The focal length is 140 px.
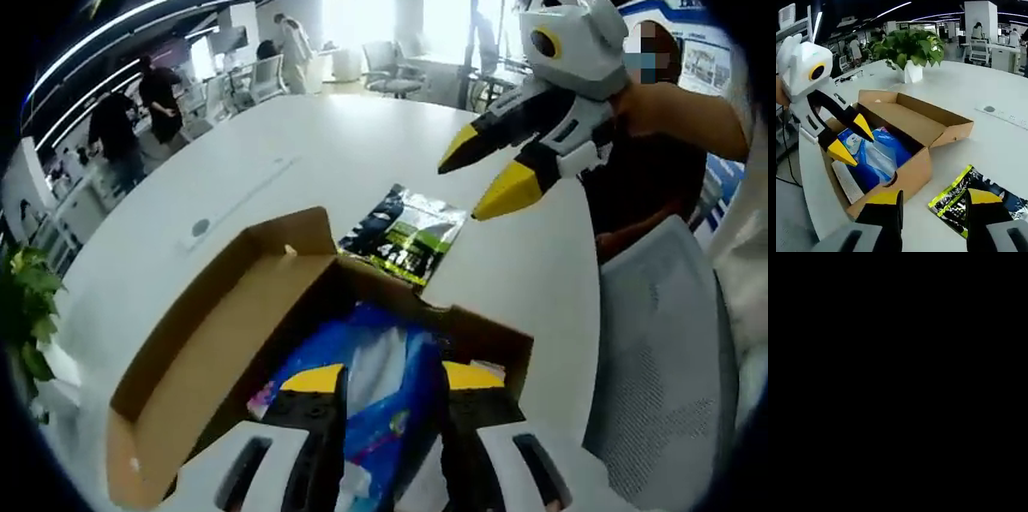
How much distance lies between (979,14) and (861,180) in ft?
19.176

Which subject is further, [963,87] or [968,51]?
[968,51]

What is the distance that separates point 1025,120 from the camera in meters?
0.315

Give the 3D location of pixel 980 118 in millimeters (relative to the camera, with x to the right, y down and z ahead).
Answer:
(232, -24, 374)

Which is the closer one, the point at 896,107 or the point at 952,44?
the point at 896,107

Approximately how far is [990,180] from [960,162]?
7.8 centimetres

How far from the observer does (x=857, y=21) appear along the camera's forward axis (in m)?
4.968

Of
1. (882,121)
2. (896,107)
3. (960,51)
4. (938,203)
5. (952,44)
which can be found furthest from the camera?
(952,44)

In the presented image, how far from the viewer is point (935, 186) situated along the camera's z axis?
0.243 meters

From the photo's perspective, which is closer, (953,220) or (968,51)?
(953,220)

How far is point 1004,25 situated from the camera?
356.2cm

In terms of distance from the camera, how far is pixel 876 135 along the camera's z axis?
274 millimetres

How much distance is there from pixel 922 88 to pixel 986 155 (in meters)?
0.447

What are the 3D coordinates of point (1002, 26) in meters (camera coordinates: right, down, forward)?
(3.842, -4.323, 3.645)

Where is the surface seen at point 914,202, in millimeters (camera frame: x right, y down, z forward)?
(16, 137, 228)

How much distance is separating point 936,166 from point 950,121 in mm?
126

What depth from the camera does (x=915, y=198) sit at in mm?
233

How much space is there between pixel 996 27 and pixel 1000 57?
10.051ft

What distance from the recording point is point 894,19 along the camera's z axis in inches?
204.04

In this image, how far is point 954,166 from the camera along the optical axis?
269 mm

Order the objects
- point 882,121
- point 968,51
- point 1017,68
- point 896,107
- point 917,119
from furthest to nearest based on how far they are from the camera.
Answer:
1. point 968,51
2. point 1017,68
3. point 896,107
4. point 917,119
5. point 882,121

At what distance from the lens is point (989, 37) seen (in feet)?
11.551

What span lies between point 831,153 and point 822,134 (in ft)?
0.091
